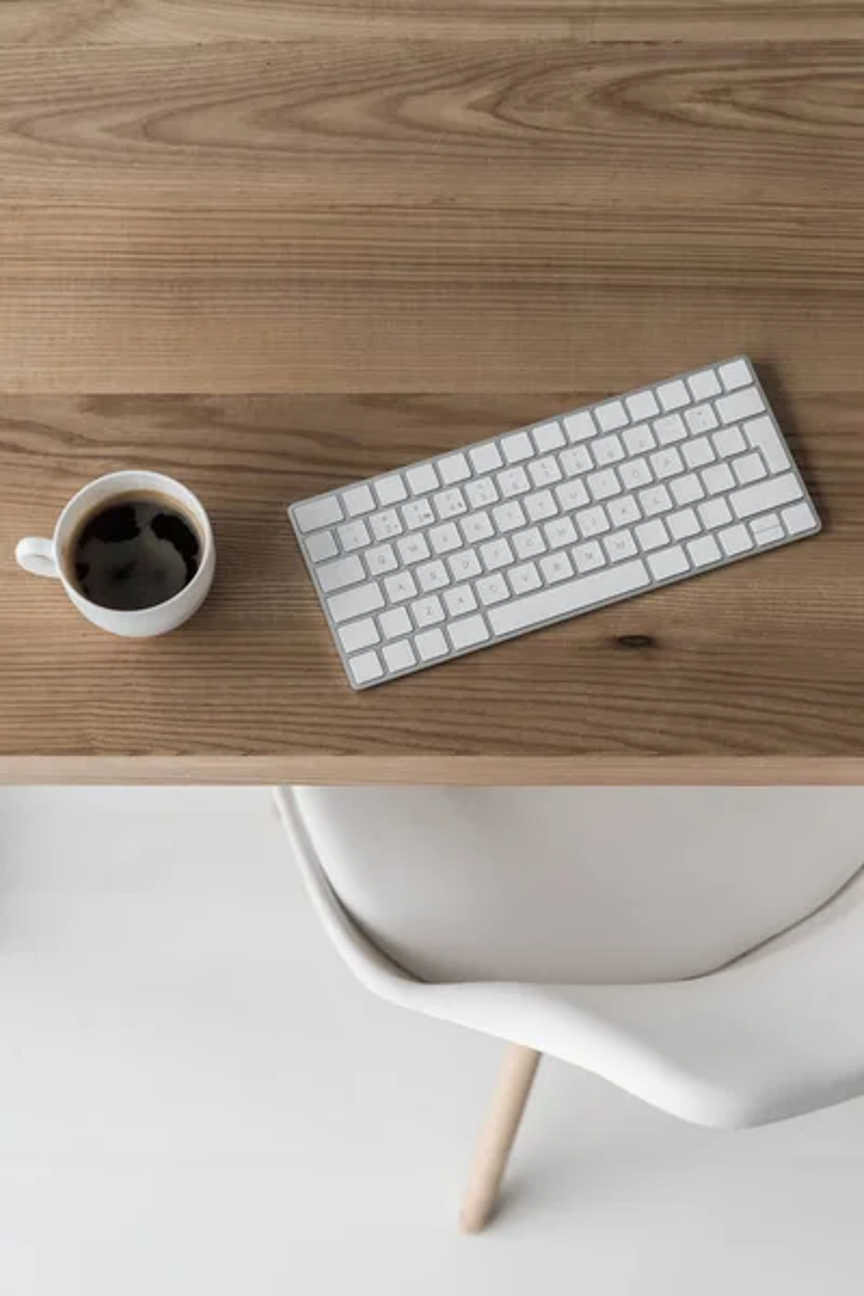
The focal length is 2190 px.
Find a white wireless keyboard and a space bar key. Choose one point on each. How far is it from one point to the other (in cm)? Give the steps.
White wireless keyboard: pixel (549, 521), depth ≈ 128.0 cm
Space bar key: pixel (567, 597), depth ≈ 126.4 cm
Offset in the image plane ≈ 4.6 cm
Depth offset = 128.0 − 126.4 = 1.6 cm
Total distance = √(offset in the image plane² + depth offset²) = √(4.6² + 1.6²) = 4.9 cm
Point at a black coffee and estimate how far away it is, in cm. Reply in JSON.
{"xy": [135, 554], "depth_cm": 123.8}
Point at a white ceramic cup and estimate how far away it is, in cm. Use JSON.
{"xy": [68, 528], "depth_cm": 121.5}
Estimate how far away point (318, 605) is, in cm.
126.2
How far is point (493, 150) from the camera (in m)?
1.37
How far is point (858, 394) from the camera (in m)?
1.32
